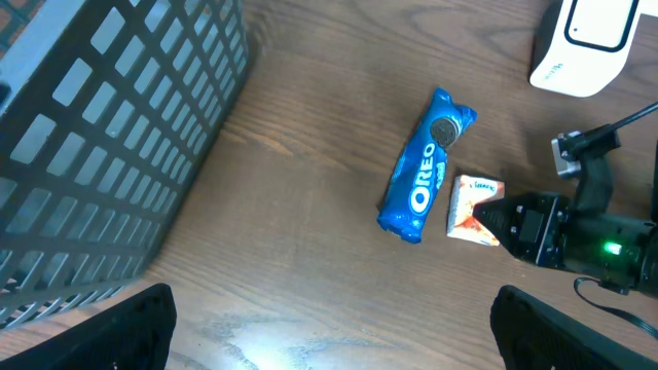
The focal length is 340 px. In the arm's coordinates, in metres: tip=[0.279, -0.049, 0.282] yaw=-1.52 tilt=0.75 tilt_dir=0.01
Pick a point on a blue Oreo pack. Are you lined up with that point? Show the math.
Blue Oreo pack: at (418, 174)
Going straight down, the gripper lands at: (321, 290)
Error right in the picture ≈ 0.110 m
Error up in the picture ≈ 0.130 m
Picture right, in the arm's axes = (cos(yaw), sin(yaw)) = (cos(-1.52), sin(-1.52)) = (0.051, -0.999)
Picture up, in the arm's axes = (-sin(yaw), cos(yaw)) = (0.999, 0.051)
Move = error right * picture right + error up * picture up = 0.110 * (0.051, -0.999) + 0.130 * (0.999, 0.051) = (0.135, -0.103) m
Goal = tip + move = (0.279, -0.049) + (0.135, -0.103) = (0.414, -0.152) m
Length of the move = sqrt(0.135^2 + (-0.103)^2) = 0.170 m
Lined up (within 0.02 m)? 0.170 >= 0.02, so no
